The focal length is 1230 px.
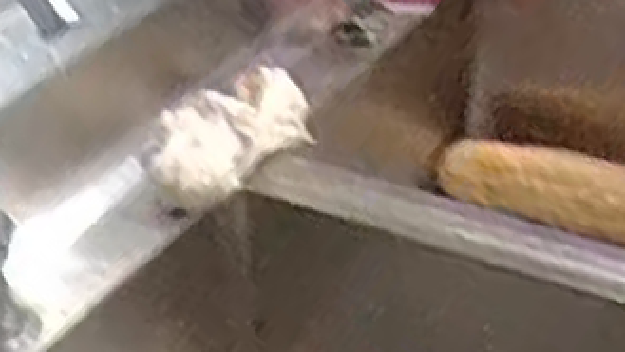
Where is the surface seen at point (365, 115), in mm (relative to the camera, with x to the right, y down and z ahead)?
(51, -58, 1178)

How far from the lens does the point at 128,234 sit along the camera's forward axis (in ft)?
2.85

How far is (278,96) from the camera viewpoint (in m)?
0.89

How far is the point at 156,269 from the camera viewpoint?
89.2cm

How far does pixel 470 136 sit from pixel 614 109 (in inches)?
11.49

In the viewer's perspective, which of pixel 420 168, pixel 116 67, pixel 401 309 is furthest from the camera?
pixel 420 168

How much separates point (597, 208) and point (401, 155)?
0.668 ft

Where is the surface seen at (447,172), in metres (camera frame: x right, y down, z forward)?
(0.135, -0.004, 1.230)

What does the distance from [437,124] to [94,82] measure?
0.39 metres

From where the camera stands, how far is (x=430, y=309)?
834 mm

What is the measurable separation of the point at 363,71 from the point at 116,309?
32.2 centimetres

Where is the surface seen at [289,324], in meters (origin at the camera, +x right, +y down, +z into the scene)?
(-0.016, 0.107, 0.888)

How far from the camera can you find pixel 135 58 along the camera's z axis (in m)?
0.95

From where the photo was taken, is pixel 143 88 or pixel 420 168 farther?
pixel 420 168

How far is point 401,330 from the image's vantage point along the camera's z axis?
857 millimetres

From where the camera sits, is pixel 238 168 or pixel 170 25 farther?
pixel 170 25

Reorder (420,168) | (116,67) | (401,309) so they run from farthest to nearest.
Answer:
(420,168) → (116,67) → (401,309)

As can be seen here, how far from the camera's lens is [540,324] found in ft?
2.59

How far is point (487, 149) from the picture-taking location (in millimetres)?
1232

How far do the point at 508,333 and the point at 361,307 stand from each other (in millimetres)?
109

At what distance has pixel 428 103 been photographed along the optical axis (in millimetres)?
1172

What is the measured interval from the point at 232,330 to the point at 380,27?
0.31 m

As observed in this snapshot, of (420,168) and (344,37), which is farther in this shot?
(420,168)
